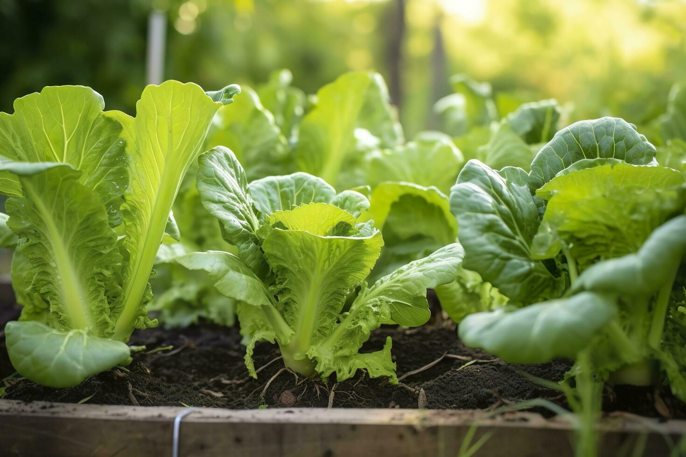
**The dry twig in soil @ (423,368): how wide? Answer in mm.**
5 mm.

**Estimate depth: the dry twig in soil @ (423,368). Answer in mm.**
802 mm.

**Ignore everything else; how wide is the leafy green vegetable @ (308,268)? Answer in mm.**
244 mm.

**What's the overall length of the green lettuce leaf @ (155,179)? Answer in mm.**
243 mm.

